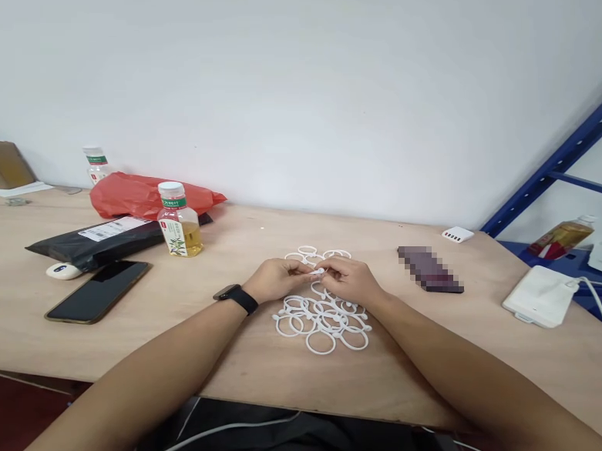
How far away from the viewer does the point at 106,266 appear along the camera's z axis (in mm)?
428

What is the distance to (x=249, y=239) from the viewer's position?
588 mm

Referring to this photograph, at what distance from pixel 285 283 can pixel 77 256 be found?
1.277 ft

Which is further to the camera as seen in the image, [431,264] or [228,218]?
[228,218]

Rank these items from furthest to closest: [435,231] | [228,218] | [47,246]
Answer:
[435,231] > [228,218] > [47,246]

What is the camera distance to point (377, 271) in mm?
559

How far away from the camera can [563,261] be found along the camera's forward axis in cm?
79.3

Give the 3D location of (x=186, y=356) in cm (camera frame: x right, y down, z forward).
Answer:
(-12.6, 19.1, 24.9)

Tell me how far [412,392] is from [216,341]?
0.264m

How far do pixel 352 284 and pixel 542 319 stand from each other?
1.197ft

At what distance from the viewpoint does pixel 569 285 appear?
0.458m

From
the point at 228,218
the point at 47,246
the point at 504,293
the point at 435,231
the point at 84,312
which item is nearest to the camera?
the point at 84,312

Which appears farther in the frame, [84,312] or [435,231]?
[435,231]

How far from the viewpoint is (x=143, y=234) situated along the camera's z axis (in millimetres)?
491

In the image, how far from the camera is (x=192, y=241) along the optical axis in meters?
0.482

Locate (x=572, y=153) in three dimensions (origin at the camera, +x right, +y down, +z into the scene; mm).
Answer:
(661, -232, 636)

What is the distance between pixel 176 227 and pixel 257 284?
0.714 feet

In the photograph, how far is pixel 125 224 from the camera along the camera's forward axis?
1.736 ft

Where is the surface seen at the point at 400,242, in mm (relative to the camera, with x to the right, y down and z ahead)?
(271, 61, 674)

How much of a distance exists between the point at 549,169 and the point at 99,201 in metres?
1.144

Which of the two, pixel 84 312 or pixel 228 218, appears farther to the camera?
pixel 228 218

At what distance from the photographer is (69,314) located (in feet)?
1.087

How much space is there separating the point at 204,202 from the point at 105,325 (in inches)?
15.45
